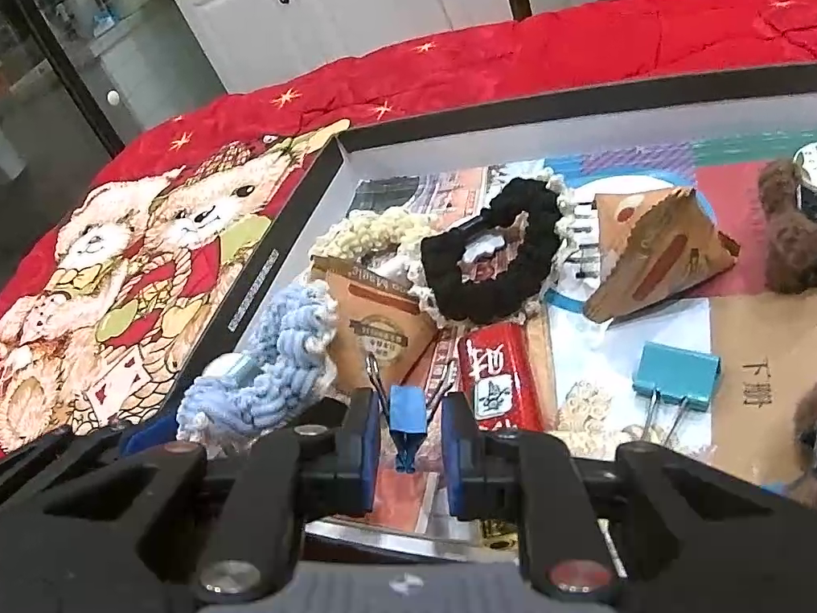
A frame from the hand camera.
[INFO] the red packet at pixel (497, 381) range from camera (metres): 0.19
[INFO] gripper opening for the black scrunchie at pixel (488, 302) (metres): 0.06
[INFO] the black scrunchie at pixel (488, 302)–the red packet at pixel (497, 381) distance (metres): 0.04
